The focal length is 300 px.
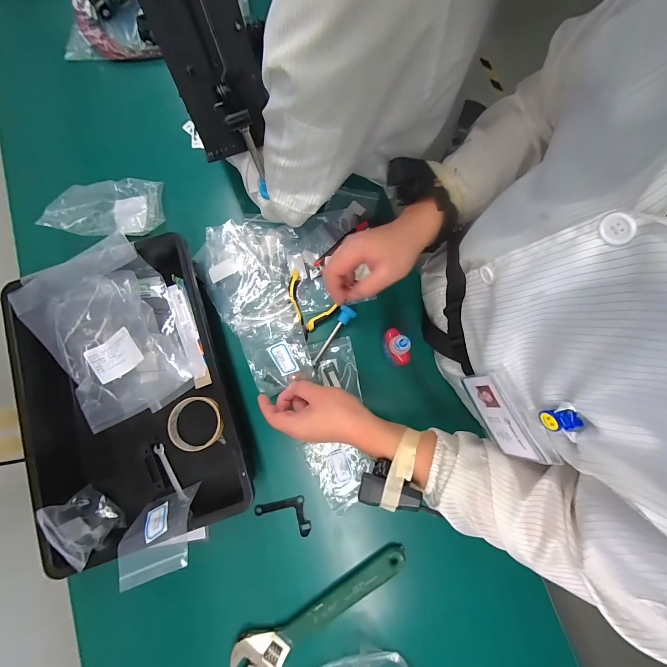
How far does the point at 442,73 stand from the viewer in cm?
32.6

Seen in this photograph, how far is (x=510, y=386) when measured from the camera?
29.0 cm

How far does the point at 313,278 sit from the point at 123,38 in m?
0.648

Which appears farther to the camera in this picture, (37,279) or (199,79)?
(37,279)

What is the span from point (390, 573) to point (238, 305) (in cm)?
49.1

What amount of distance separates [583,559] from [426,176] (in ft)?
1.389

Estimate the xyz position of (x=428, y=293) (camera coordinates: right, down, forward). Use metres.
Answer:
(0.147, -0.062, 0.465)

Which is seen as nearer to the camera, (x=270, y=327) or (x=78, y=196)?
(x=270, y=327)

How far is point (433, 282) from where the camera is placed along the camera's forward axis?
0.455m

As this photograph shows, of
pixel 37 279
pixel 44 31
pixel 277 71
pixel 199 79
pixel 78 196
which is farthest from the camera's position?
pixel 44 31

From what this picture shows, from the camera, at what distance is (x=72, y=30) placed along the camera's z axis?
2.007 ft

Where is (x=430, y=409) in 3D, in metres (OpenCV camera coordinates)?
(0.187, 0.146, 0.583)

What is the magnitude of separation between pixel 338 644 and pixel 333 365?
0.417m

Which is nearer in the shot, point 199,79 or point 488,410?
point 488,410

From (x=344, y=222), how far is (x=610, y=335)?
1.515ft

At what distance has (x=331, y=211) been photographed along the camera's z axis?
558 mm

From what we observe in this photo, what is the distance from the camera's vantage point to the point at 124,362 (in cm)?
49.1

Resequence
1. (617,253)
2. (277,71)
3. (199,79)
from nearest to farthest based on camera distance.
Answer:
(617,253) → (277,71) → (199,79)

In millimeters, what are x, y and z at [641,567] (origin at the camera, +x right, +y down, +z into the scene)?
(226, 172, 222)

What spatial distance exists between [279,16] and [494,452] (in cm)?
49.6

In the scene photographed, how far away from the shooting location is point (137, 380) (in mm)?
502

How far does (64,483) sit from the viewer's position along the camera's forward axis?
1.672 ft

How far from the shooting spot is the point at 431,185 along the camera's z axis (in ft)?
1.290
